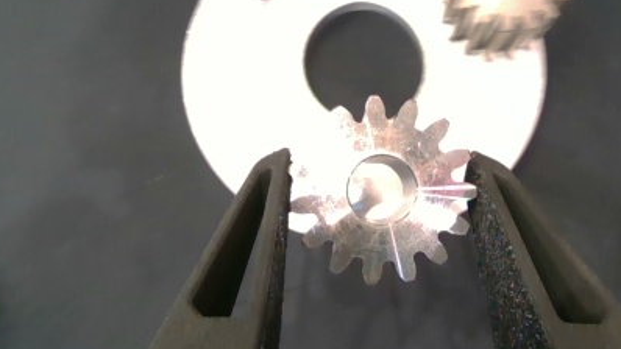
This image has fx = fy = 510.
Input: Tell me how far it is between the white carrier disc at (245,75) and the silvery planetary gear at (386,223).
Output: Roughly 10.9 centimetres
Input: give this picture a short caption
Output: gripper holding a metal gear
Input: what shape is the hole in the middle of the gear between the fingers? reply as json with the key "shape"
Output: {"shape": "round"}
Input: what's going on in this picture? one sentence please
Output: two gripper fingers are on either side of a shiny metal gear, with a white disc with a hole in it and part of another gear behind, over a dark surface.
